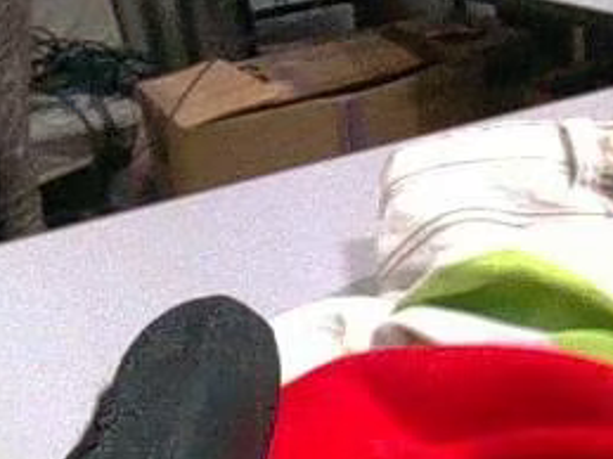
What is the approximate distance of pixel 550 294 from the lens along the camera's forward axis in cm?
27.0

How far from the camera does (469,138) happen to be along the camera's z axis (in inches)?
19.47

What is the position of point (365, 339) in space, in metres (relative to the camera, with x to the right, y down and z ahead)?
(0.025, 0.046, 0.398)

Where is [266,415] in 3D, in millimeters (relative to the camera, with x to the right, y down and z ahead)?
(-4, 17, 89)

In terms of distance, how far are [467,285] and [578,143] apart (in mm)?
211

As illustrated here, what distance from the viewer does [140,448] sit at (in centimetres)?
7.0

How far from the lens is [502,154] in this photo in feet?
1.562

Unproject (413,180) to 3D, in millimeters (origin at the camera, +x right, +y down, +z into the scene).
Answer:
(53, -23, 477)

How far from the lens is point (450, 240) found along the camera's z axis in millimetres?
433

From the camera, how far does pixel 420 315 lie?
0.983ft

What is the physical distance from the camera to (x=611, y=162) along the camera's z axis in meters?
0.466

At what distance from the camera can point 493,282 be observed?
0.283m

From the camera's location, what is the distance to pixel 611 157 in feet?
1.534
